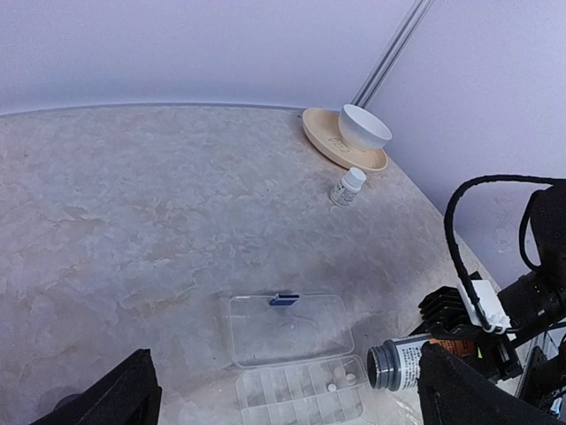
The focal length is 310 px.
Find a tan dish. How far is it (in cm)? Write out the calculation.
Position in the image: (319, 121)
Edges: (303, 112), (376, 171)
Apparent span = √((376 − 303)² + (171 − 112)²) = 94 px
True span ≈ 19.1 cm
Depth = focal length × true span / apparent span = 310 × 19.1 / 94 = 63.0 cm
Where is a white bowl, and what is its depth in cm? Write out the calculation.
Position in the image: (364, 132)
Edges: (340, 115), (383, 146)
Apparent span = √((383 − 340)² + (146 − 115)²) = 53 px
True span ≈ 10.6 cm
Depth = focal length × true span / apparent span = 310 × 10.6 / 53 = 62.0 cm
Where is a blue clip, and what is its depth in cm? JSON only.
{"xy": [279, 300], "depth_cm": 30.9}
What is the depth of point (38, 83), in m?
0.332
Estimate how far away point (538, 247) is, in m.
0.176
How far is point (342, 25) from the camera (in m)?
0.583
